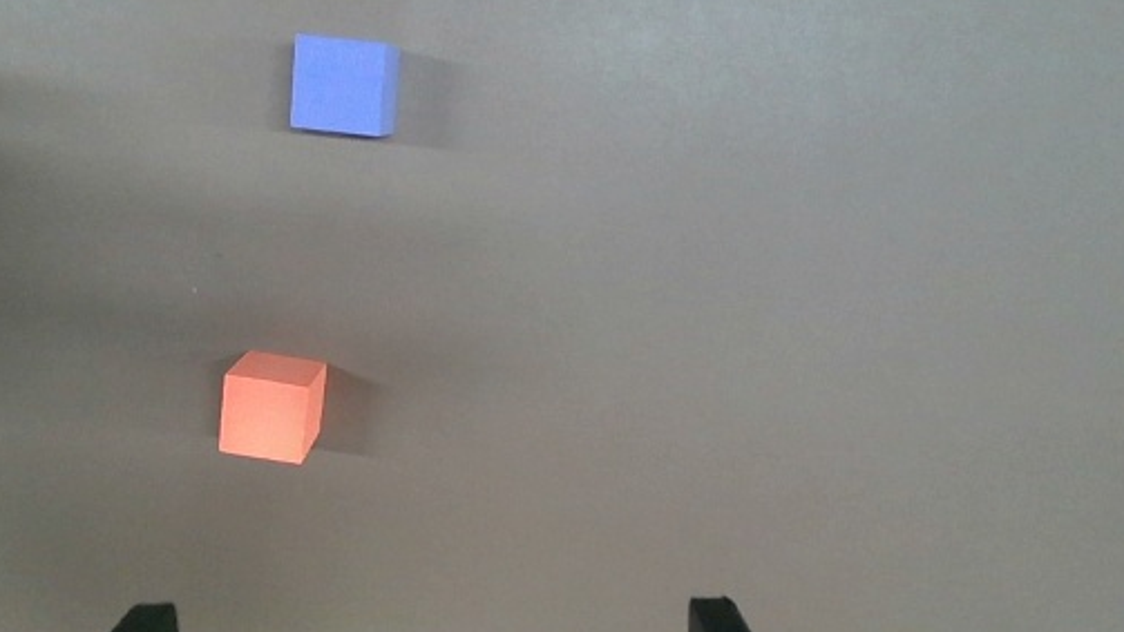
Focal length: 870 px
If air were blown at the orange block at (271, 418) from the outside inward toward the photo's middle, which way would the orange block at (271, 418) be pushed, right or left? Right.
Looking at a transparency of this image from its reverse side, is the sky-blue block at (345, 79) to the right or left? Right.
